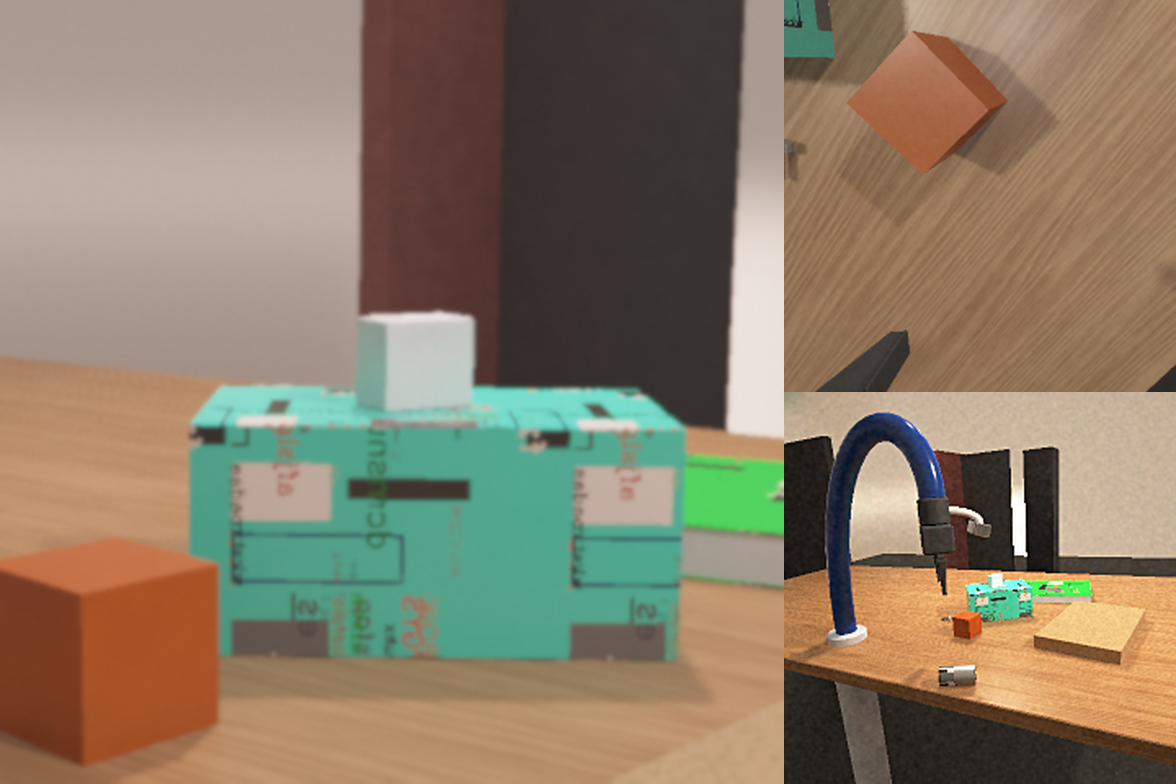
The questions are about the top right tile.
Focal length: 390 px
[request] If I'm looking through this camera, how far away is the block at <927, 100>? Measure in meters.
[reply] about 0.20 m
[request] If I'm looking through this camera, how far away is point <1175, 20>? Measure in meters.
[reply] about 0.19 m
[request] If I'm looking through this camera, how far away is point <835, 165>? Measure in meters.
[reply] about 0.27 m
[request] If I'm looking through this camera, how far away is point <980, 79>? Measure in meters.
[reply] about 0.22 m
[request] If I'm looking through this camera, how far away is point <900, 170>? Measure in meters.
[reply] about 0.26 m
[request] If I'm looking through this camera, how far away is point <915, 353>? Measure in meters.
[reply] about 0.31 m
